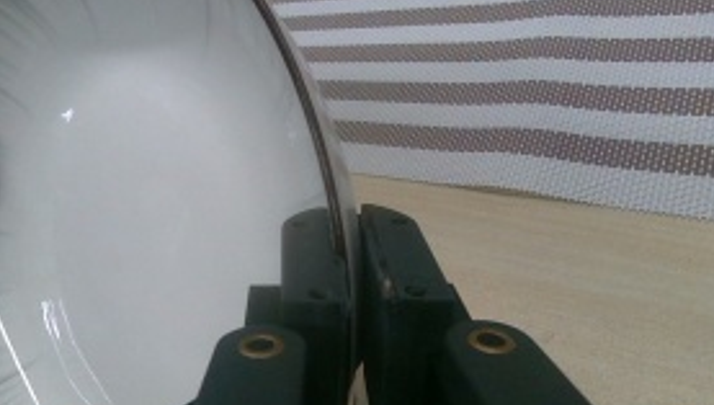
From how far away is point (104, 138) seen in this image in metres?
0.172

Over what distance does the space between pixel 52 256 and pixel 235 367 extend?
5.96 inches

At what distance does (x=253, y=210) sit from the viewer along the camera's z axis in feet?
0.487

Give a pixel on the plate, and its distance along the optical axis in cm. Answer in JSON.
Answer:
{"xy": [122, 161], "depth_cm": 17.0}

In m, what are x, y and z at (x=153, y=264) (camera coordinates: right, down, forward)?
(-0.064, 0.019, 0.169)

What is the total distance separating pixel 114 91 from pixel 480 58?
0.147m

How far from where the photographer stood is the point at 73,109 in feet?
0.566

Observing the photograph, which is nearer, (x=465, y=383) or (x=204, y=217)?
(x=465, y=383)

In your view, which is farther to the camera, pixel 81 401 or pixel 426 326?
pixel 81 401

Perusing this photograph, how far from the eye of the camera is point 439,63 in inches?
9.69

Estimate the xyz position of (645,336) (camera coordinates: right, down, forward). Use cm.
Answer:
(7.8, 3.7, 16.2)

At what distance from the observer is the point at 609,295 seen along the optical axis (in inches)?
6.73

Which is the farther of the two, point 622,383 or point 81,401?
point 81,401

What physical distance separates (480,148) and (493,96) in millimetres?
25

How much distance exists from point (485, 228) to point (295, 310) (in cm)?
13.2

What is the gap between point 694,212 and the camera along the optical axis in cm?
17.5

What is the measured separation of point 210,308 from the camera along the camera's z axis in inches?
6.33

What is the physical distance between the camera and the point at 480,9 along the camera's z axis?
0.255m
